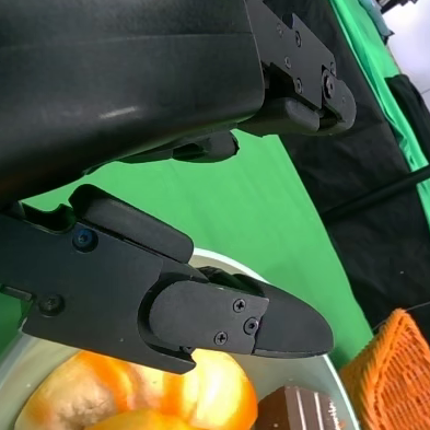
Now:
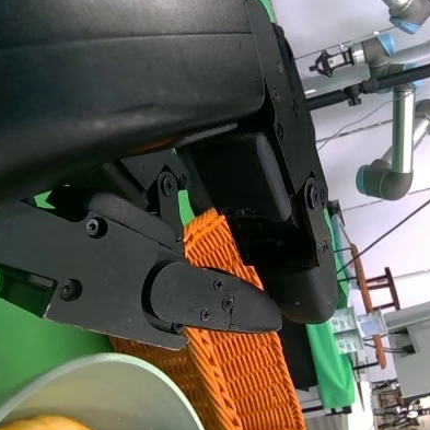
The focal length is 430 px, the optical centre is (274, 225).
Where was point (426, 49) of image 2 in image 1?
out of view
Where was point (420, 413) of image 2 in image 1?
out of view
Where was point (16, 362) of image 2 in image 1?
out of view
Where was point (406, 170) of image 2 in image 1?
out of view
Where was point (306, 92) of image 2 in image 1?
out of view
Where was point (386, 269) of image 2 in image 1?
out of view
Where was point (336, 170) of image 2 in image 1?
out of view
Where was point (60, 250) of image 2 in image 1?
on the gripper
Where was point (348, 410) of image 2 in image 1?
out of view
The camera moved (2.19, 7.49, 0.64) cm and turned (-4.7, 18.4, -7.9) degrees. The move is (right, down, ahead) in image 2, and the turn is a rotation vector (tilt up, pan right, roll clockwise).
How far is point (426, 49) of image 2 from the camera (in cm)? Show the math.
Same point in image 1: out of view, so can't triangulate
Depth ≈ 160.8 cm
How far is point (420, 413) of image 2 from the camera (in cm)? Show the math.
Same point in image 1: out of view, so can't triangulate
Depth ≈ 545.2 cm
